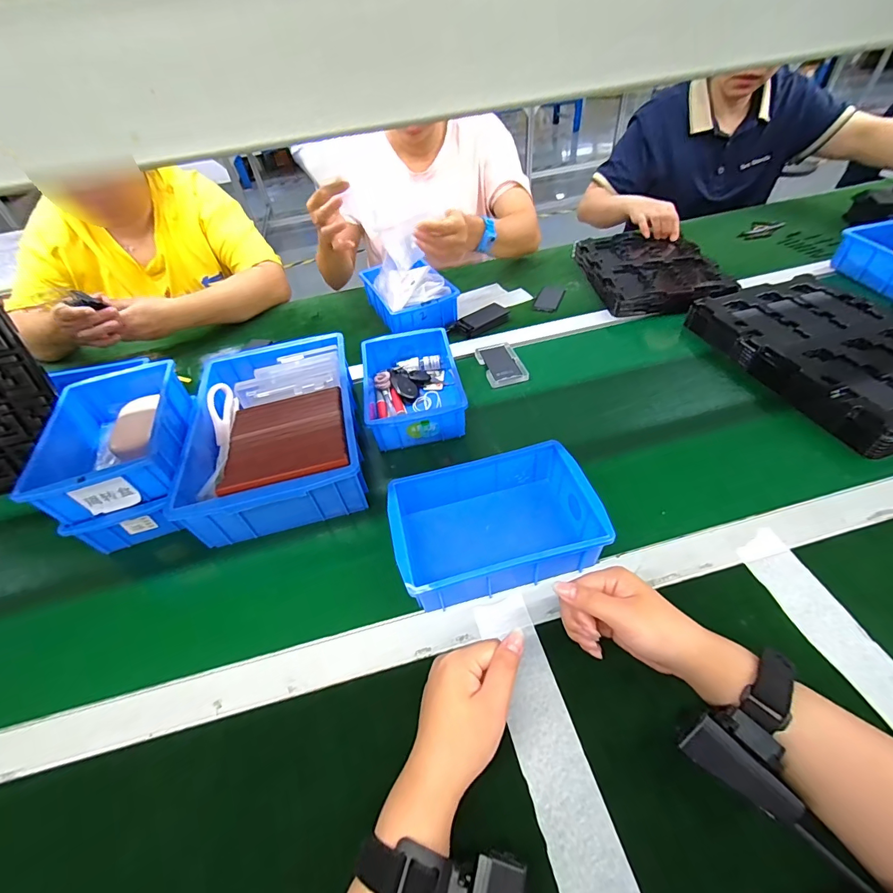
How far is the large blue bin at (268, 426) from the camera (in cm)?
54.0
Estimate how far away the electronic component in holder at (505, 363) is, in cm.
65.8
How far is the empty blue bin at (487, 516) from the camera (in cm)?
43.3
